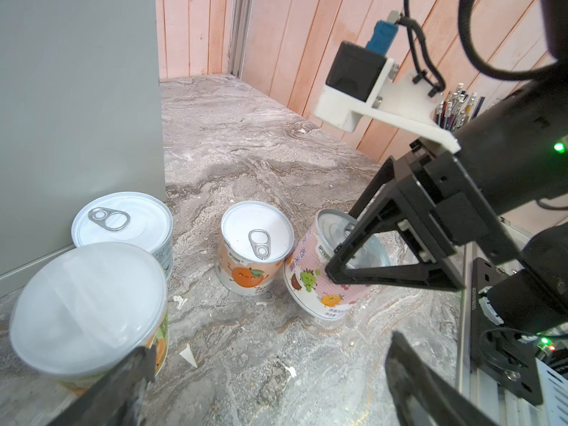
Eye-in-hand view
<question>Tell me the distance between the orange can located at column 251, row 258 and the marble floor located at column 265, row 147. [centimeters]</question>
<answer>30.8 cm</answer>
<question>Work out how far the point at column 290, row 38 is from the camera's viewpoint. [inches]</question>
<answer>25.7 in</answer>
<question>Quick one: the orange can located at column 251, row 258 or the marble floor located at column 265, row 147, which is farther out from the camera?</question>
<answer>the marble floor</answer>
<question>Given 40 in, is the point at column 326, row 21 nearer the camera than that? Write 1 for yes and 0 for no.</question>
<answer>1</answer>
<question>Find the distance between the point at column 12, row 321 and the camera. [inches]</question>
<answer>4.4 in</answer>
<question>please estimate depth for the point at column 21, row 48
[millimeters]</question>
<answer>122 mm</answer>
